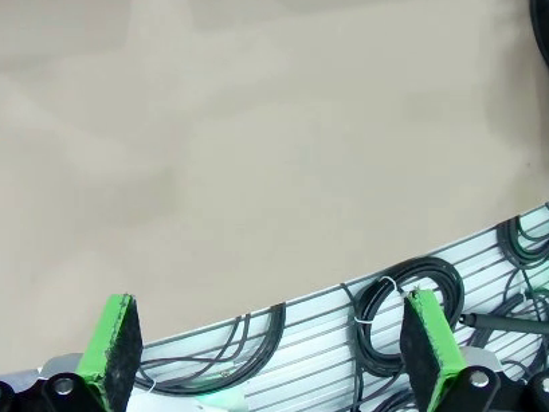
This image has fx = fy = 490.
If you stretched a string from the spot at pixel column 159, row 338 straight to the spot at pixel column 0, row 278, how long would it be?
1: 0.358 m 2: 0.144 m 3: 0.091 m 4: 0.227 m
2
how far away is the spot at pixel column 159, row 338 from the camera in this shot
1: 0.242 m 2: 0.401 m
2
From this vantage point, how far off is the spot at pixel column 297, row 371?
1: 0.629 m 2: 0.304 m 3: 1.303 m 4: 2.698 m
1
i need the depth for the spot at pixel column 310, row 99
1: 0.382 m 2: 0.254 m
1
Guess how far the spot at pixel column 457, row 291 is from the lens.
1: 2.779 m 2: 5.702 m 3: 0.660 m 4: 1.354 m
3
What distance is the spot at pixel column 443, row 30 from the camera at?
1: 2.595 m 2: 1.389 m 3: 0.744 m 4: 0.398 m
4
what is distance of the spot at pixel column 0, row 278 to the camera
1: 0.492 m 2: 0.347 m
2
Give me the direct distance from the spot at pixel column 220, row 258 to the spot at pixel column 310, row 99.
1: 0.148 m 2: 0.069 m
1
